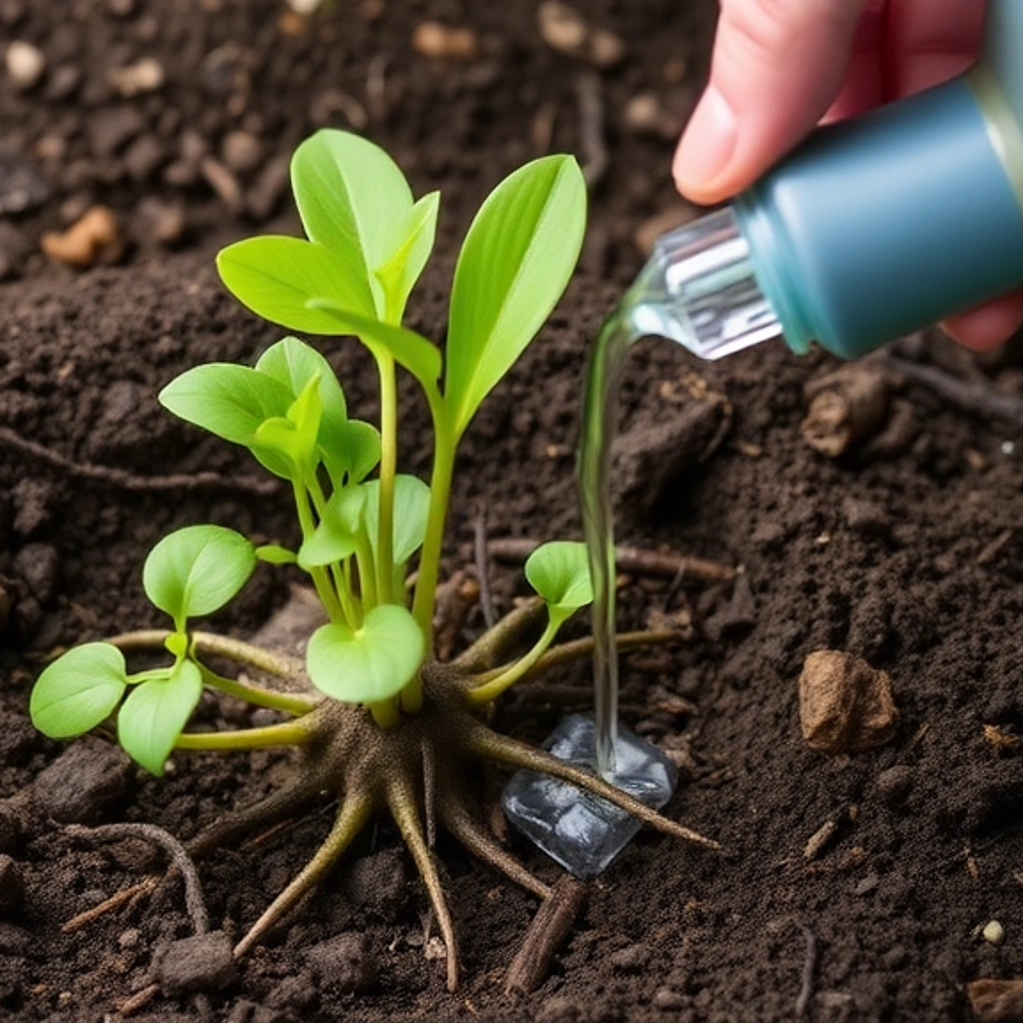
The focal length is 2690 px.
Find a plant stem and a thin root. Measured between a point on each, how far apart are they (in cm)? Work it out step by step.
Plant stem: at (434, 549), depth: about 35.9 cm
Thin root: at (427, 871), depth: about 35.5 cm
Gap across the image: about 4.3 cm
Depth gap = 35.9 - 35.5 = 0.4 cm
Straight-line distance = sqrt(gap across the image^2 + depth gap^2) = sqrt(4.3^2 + 0.4^2) = 4.3 cm
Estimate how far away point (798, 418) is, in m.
0.41
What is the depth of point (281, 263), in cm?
33.9
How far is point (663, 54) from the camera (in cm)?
50.4
